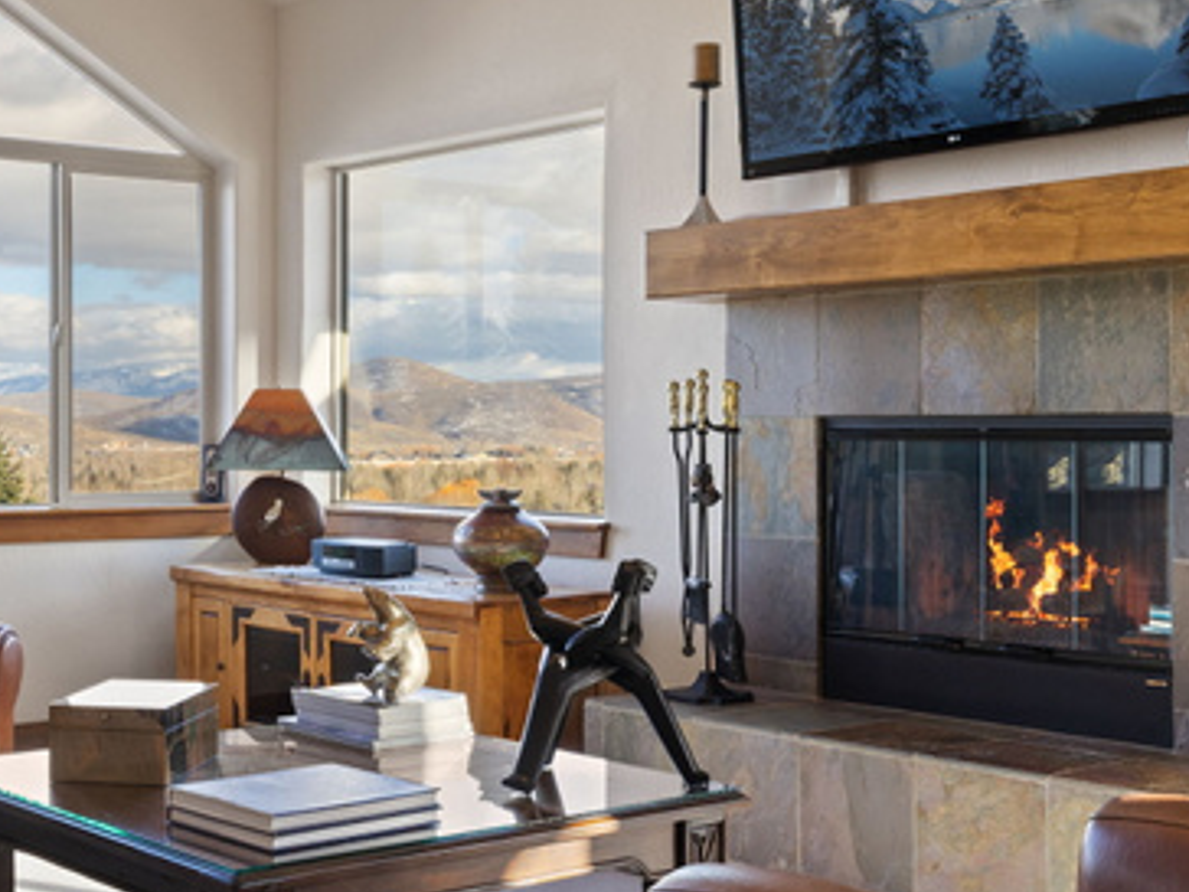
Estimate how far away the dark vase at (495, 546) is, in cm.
497.3
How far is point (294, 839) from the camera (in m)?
2.41
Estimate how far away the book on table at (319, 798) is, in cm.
244.5
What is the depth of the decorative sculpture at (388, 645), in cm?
320.5
